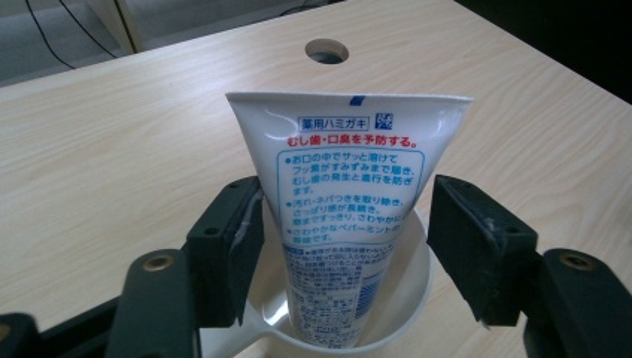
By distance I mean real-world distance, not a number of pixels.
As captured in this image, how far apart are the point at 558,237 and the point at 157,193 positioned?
303 millimetres

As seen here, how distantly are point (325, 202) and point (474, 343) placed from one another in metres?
0.17

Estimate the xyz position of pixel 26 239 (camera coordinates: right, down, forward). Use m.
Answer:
(-0.184, 0.038, 0.204)

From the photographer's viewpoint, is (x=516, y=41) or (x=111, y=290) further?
(x=516, y=41)

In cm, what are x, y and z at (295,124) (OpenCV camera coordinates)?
(-0.5, -1.5, 8.7)

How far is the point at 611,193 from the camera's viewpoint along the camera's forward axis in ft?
0.91

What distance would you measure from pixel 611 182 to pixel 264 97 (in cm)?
34.9

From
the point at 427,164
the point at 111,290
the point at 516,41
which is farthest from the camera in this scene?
the point at 516,41

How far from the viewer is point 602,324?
0.05 metres

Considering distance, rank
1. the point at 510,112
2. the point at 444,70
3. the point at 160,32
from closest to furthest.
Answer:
the point at 510,112
the point at 444,70
the point at 160,32

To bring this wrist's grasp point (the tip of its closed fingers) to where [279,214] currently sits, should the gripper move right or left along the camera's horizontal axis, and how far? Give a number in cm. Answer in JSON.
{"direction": "left", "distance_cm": 1.9}

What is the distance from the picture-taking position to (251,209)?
0.08 metres

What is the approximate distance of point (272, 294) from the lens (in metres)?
0.19

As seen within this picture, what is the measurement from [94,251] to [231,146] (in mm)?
118

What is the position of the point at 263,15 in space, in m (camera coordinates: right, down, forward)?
(-0.274, -0.842, 1.659)

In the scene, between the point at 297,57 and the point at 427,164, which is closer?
the point at 427,164

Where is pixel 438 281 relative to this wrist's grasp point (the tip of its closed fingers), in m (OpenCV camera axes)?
(0.073, 0.061, 0.103)

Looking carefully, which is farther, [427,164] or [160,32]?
[160,32]

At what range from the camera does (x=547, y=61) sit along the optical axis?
392mm

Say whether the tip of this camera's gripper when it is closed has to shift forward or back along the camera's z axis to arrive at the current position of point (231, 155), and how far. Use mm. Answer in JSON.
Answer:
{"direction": "forward", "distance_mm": 146}

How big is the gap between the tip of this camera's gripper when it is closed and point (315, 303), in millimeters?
39

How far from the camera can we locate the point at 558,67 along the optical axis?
0.39 metres

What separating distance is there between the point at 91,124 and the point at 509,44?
1.539 ft

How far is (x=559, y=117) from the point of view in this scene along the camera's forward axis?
332mm

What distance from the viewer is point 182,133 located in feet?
0.88

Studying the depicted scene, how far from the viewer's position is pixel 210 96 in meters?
0.30

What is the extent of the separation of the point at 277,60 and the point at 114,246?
0.23 meters
